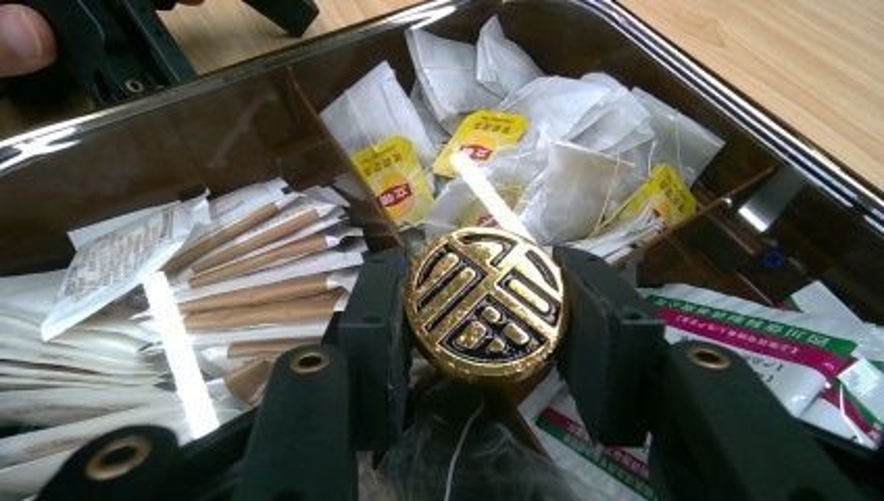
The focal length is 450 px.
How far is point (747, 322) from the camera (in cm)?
13.1
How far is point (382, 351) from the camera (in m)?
0.071
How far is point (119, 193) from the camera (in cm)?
16.5
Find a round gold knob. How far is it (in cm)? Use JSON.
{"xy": [484, 301], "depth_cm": 8.9}
